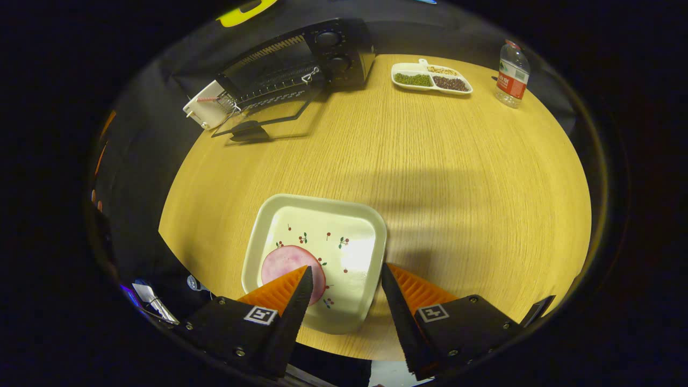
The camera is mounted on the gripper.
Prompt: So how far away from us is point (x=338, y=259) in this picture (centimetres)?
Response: about 16.8 centimetres

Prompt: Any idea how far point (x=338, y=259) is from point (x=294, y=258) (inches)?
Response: about 1.9 inches

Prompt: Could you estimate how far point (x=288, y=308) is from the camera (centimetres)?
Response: about 7.8 centimetres

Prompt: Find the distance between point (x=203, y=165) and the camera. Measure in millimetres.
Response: about 338 millimetres

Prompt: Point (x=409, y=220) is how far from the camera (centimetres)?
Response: about 17.4 centimetres

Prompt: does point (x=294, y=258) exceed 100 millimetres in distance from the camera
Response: yes

